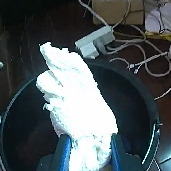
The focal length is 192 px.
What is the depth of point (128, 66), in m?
0.589
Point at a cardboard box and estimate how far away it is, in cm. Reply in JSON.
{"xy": [119, 0], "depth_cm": 63.4}
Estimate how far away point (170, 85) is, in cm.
54.0
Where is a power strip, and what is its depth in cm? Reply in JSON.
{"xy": [95, 40], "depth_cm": 61.7}
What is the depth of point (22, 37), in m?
0.793
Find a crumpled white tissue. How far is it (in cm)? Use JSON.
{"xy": [77, 101], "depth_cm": 11.5}
